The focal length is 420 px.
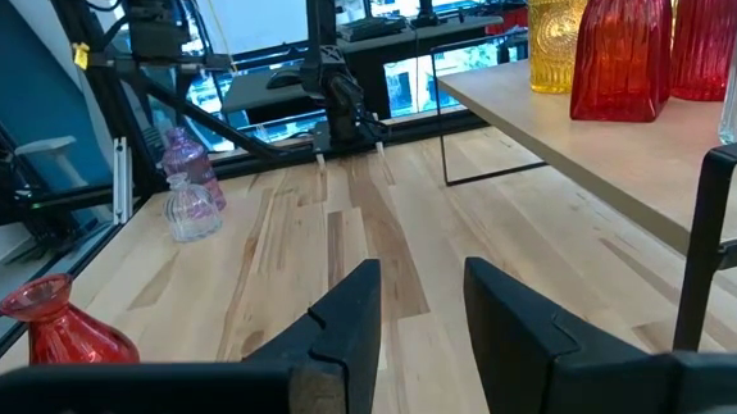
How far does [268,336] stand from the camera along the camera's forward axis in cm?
36.3

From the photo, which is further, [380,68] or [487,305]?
[380,68]

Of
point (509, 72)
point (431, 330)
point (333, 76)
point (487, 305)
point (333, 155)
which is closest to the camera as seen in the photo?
point (487, 305)

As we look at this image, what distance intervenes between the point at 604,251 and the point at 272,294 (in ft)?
1.053

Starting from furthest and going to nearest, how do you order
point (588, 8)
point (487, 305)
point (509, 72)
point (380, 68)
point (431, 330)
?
point (380, 68), point (509, 72), point (431, 330), point (588, 8), point (487, 305)

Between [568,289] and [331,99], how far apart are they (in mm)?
505

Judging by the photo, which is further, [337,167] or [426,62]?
[426,62]

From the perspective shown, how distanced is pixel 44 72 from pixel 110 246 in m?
2.604

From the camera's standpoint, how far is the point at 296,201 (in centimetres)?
61.2

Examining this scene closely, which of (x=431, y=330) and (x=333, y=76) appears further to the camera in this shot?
(x=333, y=76)

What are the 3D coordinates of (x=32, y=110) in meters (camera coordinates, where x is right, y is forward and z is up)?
(-1.839, 2.330, 0.527)

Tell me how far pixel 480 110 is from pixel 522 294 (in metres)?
0.306

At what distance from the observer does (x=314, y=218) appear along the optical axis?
0.549 m

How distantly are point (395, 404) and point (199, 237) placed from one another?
1.254 ft

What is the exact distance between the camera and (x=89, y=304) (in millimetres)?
463

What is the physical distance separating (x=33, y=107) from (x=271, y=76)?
1875mm

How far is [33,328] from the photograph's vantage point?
29.3cm

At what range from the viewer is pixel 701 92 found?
10.44 inches

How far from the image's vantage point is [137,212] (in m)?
0.692

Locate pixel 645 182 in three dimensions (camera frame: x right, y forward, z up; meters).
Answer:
(0.129, 0.188, 0.011)

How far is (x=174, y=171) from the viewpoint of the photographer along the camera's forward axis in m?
0.587

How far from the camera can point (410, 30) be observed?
1.145 meters

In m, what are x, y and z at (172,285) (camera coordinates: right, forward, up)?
(-0.216, 0.467, -0.086)
